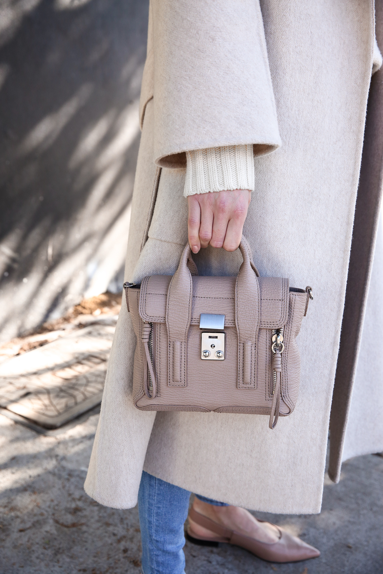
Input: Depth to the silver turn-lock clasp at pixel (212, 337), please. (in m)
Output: 0.722 m.
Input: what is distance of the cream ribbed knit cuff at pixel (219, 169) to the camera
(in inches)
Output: 27.3 in.
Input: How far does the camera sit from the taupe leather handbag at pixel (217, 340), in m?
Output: 0.721 m.
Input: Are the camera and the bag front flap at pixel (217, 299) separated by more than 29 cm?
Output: Yes.
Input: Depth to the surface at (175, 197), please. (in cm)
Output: 75.5 cm.
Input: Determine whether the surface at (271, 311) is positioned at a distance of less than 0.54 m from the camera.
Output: No.
